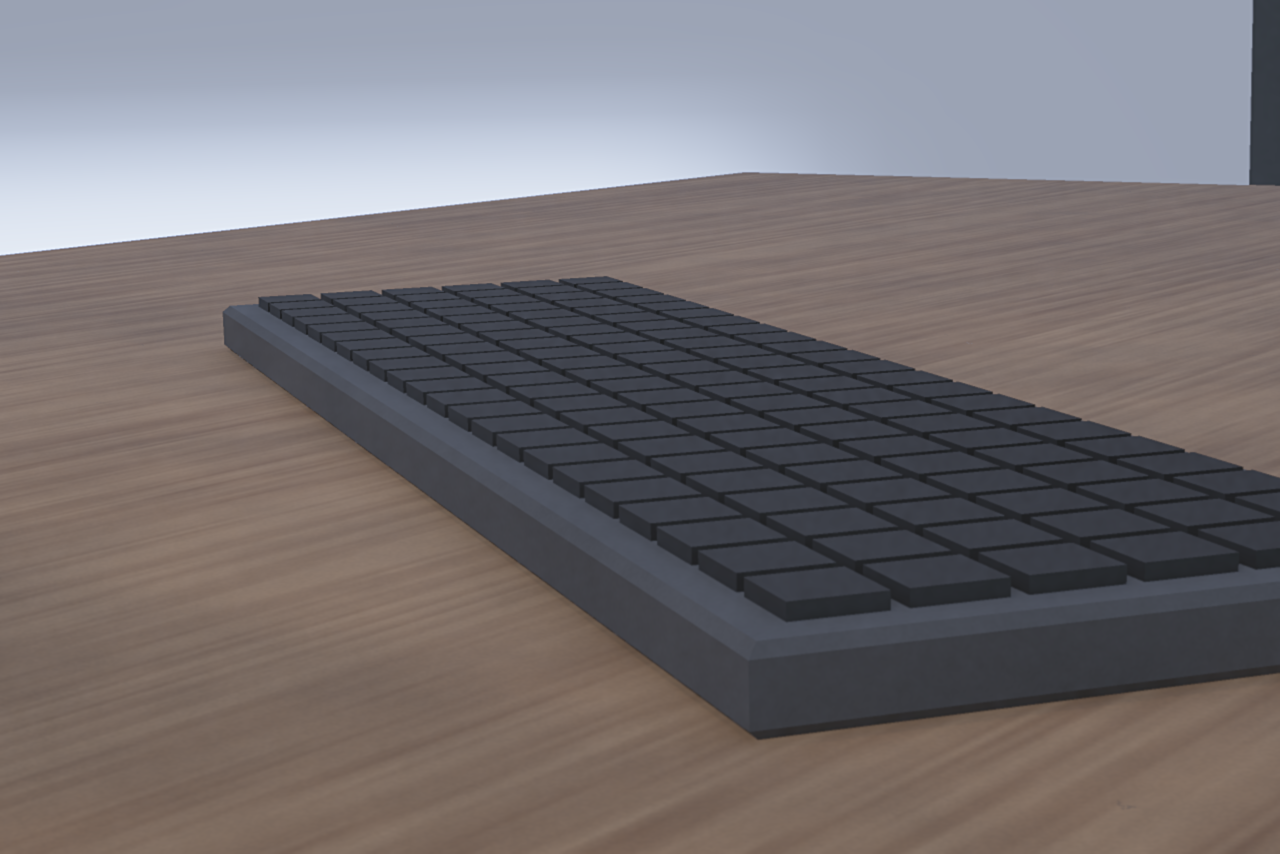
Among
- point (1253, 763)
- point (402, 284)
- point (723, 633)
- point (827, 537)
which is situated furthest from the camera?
point (402, 284)

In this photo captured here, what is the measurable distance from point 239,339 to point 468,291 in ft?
0.232

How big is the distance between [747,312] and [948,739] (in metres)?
0.474

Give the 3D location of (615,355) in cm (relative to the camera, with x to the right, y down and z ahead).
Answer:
(-0.6, -1.7, 57.9)

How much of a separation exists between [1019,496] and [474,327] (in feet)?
0.861

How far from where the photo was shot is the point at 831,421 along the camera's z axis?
1.559 feet

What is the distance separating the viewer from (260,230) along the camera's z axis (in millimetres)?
1151

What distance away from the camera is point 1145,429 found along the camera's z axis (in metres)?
0.555

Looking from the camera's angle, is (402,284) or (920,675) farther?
(402,284)

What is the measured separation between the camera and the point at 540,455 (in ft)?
1.462

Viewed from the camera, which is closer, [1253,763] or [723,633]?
[1253,763]

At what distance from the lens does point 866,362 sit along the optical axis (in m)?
0.554

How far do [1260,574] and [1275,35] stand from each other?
505.5 cm

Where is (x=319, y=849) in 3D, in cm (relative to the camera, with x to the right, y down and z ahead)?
(-3.9, 5.1, 28.5)

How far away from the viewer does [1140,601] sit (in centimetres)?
34.0

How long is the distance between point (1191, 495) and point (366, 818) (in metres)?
0.165

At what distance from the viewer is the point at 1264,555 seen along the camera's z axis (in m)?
0.355

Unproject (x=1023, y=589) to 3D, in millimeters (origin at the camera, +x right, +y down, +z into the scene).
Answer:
(56, 24, 345)

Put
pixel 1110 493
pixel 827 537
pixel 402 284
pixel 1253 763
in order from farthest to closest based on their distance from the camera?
pixel 402 284
pixel 1110 493
pixel 827 537
pixel 1253 763

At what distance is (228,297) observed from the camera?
86.9 cm

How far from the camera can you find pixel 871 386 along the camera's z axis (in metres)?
0.519

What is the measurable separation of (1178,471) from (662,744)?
135 millimetres
